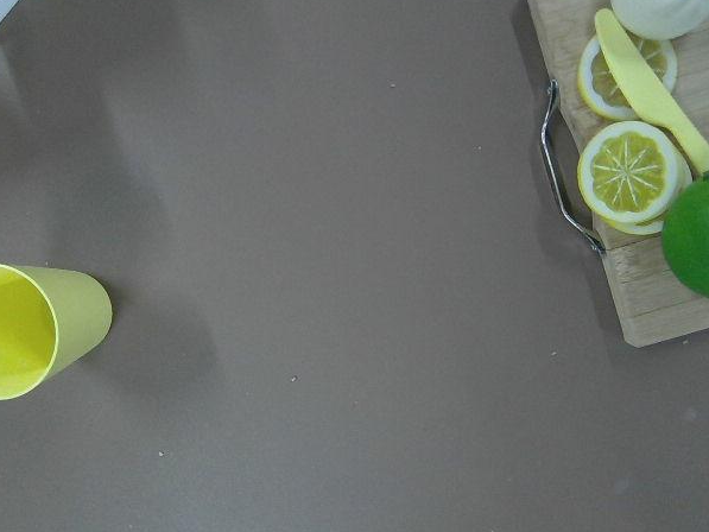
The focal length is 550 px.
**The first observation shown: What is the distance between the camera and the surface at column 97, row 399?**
379mm.

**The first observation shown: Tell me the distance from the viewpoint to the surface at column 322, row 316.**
368mm.

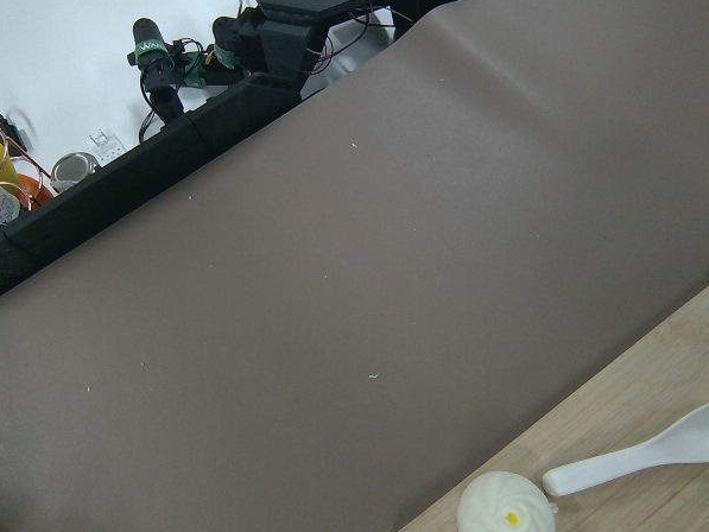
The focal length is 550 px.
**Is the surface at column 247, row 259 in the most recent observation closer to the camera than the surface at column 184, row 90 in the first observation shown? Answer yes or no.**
No.

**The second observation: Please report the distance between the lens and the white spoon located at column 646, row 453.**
357mm.

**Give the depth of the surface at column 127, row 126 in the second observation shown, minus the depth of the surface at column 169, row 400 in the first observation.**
316mm.

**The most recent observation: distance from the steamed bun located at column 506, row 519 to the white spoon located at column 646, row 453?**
109mm.

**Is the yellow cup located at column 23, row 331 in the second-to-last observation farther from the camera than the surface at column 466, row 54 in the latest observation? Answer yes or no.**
No.

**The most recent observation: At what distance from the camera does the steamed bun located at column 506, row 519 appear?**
324mm.

